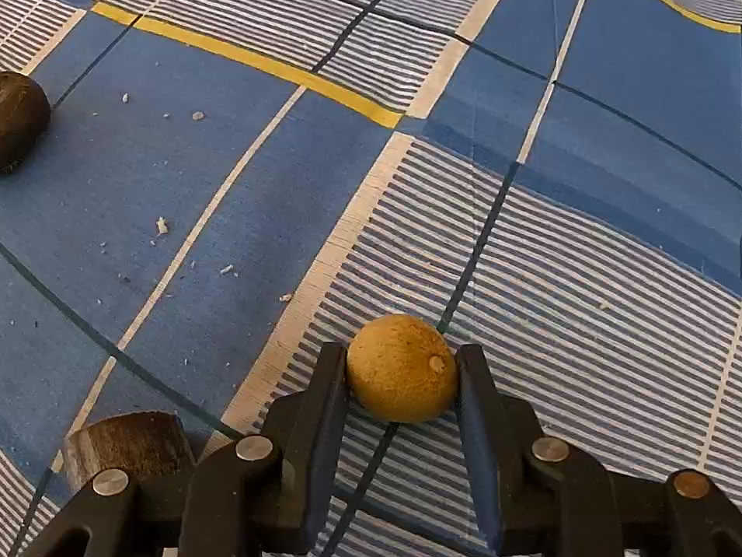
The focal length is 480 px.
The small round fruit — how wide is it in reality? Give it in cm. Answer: Roughly 2.6 cm
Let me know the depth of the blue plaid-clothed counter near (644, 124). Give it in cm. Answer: Roughly 16.6 cm
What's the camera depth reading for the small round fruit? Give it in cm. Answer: Roughly 10.5 cm
